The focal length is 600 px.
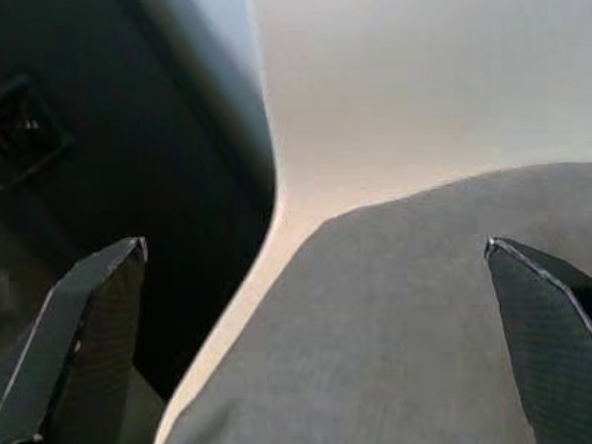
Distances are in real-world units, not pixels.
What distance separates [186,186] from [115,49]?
0.678 ft

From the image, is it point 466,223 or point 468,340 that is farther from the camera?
point 466,223

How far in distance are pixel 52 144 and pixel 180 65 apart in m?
0.26

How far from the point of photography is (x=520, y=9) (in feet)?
1.36

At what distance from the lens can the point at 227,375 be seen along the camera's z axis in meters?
0.36

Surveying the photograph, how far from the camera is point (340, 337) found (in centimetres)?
33.8

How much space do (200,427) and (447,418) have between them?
5.28 inches

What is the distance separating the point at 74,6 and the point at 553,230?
633mm

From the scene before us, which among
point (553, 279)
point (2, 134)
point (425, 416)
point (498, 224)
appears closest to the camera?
point (553, 279)

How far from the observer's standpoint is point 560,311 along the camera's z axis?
0.09 metres

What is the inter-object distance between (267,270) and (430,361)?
12.04 inches

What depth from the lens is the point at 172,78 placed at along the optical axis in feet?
2.66

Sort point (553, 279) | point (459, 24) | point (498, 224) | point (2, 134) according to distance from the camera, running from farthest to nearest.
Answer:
point (2, 134), point (459, 24), point (498, 224), point (553, 279)

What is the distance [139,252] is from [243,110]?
0.77 m

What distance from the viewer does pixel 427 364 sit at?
0.30 m

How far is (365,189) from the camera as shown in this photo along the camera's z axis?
0.57 meters

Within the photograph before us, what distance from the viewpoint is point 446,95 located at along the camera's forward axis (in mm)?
484

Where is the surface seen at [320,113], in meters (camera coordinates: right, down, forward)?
(0.023, -0.105, 0.563)

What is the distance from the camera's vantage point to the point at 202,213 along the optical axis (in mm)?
821

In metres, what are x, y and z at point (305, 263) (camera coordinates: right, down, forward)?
(0.006, 0.029, 0.434)

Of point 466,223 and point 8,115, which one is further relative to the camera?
point 8,115

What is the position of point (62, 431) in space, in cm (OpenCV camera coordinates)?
(-2.8, 2.5, 7.1)

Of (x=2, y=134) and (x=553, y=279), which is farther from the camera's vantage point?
(x=2, y=134)
